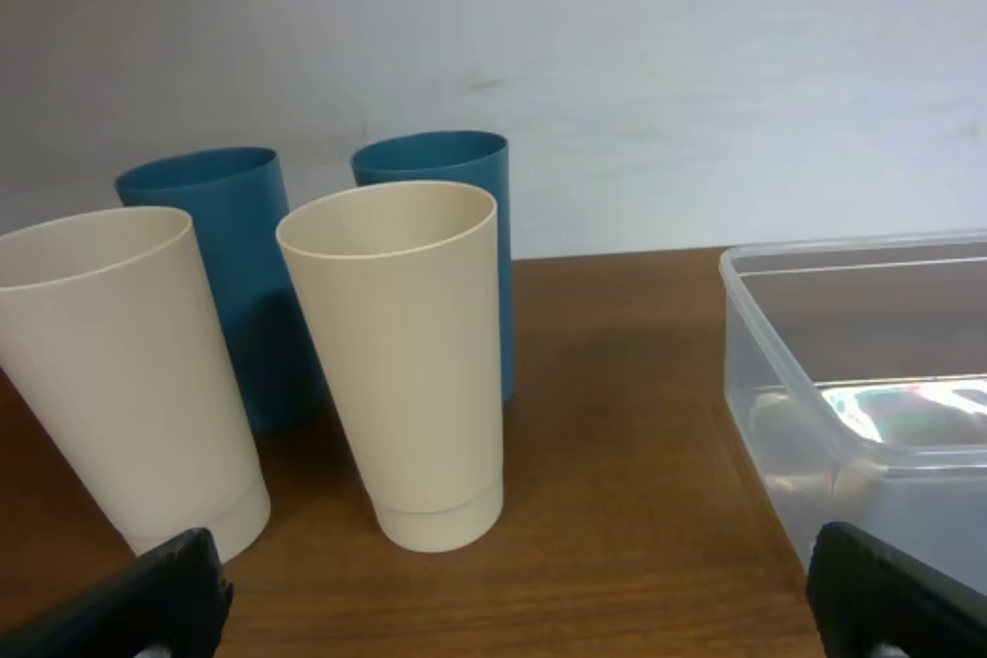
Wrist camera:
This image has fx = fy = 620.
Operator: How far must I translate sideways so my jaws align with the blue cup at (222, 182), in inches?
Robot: Left by 6.3 inches.
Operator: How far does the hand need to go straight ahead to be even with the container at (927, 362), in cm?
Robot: 27.5 centimeters.
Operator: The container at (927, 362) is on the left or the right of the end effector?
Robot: Right.
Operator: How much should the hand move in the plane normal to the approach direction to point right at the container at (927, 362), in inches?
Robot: Right by 10.2 inches / down by 4.4 inches.
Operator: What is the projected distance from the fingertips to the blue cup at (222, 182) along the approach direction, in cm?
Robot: 25.7 centimeters.
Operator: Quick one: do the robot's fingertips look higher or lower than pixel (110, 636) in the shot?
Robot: Higher.
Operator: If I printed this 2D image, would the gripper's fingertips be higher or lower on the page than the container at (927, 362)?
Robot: Lower.
